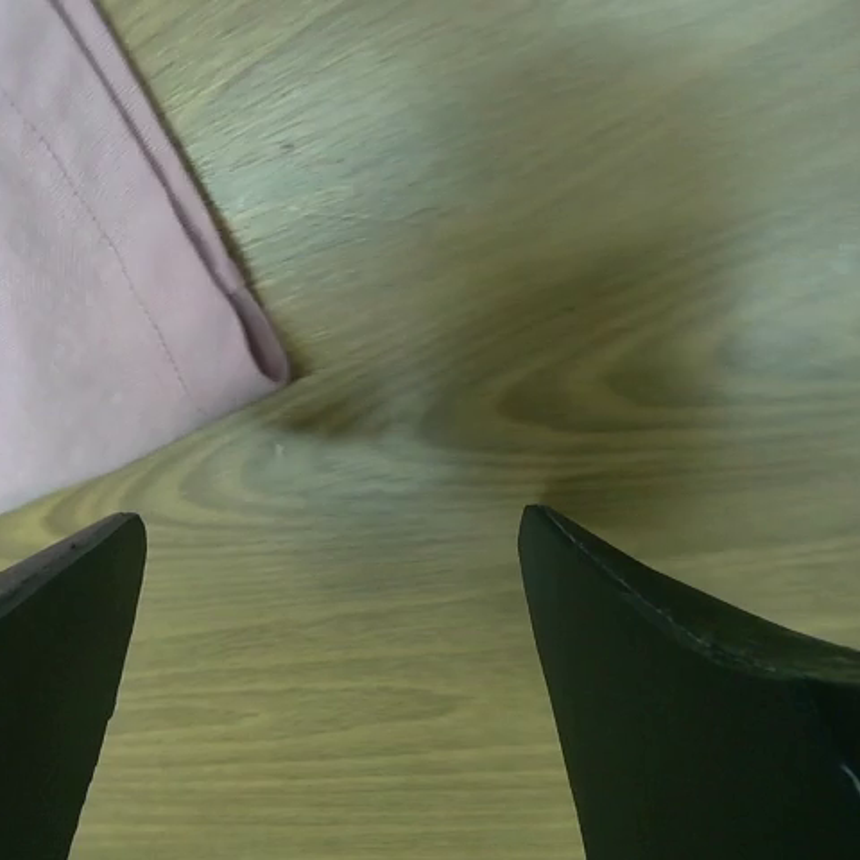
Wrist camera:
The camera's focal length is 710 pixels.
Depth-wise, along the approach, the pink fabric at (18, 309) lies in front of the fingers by 5.7 centimeters.
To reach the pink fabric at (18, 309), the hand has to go left.
